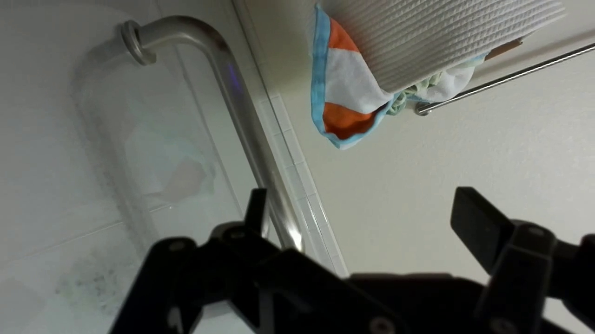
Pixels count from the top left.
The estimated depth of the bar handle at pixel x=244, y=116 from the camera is 240 millimeters.
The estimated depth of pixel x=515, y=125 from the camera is 1054 millimeters.
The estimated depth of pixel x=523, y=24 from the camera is 449 millimeters.
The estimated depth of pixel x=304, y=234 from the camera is 1125 millimeters.
